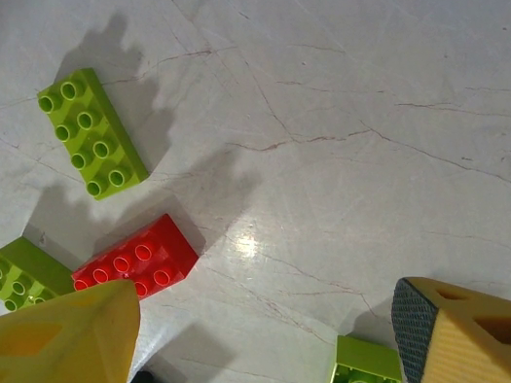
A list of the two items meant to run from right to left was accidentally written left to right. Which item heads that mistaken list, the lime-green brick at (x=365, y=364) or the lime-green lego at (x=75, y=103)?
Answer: The lime-green lego
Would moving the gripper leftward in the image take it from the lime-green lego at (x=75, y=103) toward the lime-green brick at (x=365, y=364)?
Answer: No
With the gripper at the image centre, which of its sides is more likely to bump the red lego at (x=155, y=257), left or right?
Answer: Left
